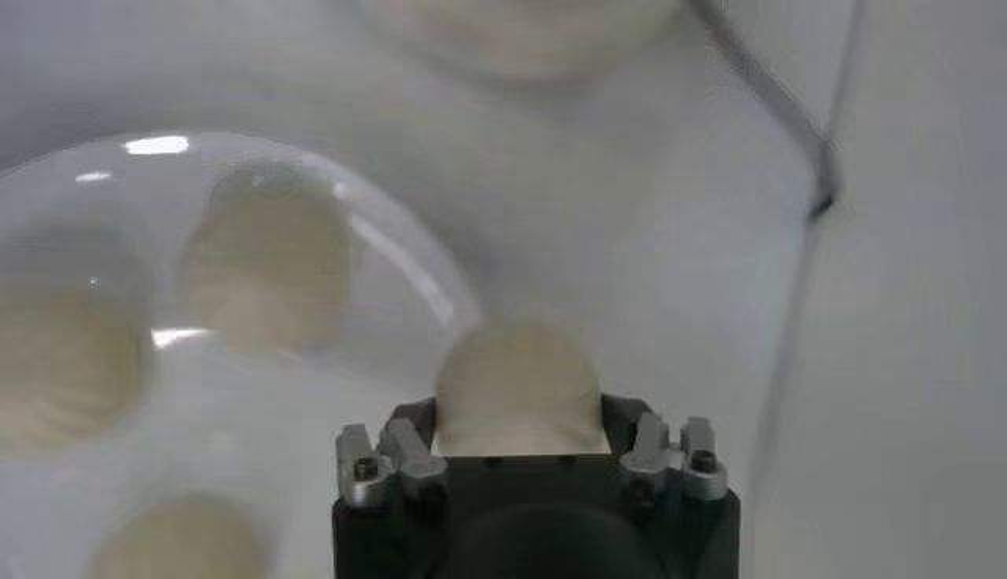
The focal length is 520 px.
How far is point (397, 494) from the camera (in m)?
0.15
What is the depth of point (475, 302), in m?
0.32
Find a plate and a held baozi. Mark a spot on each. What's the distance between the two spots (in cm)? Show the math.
Plate: at (413, 274), depth ≈ 31.0 cm
Held baozi: at (518, 387), depth ≈ 23.3 cm
Offset across the image ≈ 8.2 cm
Depth offset = 31.0 − 23.3 = 7.7 cm
Distance = √(offset across the image² + depth offset²) = √(8.2² + 7.7²) = 11.2 cm
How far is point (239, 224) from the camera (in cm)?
28.9
